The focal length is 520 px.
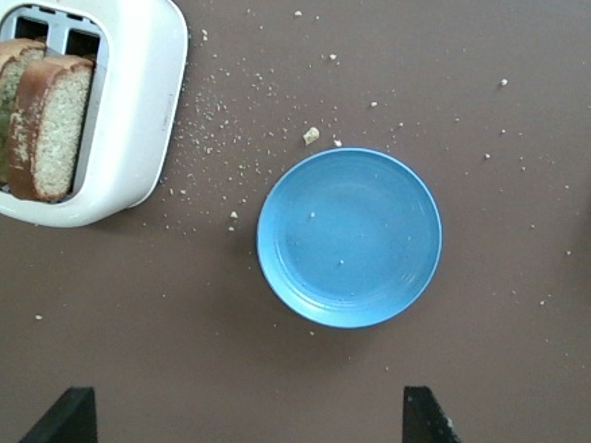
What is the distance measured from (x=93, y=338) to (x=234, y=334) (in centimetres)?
16.6

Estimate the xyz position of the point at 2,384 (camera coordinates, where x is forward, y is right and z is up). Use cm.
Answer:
(62.0, -35.2, -19.5)

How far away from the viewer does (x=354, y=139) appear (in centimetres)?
56.2

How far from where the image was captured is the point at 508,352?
61.0 cm

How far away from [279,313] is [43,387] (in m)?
0.298

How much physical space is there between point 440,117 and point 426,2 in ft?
0.397

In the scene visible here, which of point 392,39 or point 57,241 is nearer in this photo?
point 392,39

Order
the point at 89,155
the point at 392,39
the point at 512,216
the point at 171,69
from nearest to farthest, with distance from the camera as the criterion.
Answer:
the point at 89,155 < the point at 171,69 < the point at 392,39 < the point at 512,216

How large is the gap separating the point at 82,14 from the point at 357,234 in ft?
1.131

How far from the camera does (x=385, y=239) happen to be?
0.577 m

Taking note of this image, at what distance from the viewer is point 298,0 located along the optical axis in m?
0.534

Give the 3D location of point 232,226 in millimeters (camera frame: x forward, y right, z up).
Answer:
(582, -71, -6)

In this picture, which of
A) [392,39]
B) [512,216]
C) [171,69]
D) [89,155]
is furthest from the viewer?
[512,216]

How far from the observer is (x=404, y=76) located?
0.549 meters

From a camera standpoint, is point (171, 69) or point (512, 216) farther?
point (512, 216)

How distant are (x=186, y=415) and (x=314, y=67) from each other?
16.91 inches

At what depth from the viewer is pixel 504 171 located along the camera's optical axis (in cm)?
56.9

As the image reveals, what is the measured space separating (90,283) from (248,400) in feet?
0.752

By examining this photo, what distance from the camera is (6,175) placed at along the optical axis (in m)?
0.380

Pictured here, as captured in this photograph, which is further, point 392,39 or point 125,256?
point 125,256

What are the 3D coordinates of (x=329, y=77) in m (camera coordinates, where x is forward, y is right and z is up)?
(0.549, 0.035, 0.153)

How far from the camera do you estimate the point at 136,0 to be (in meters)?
0.394

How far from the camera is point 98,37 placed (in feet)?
1.311
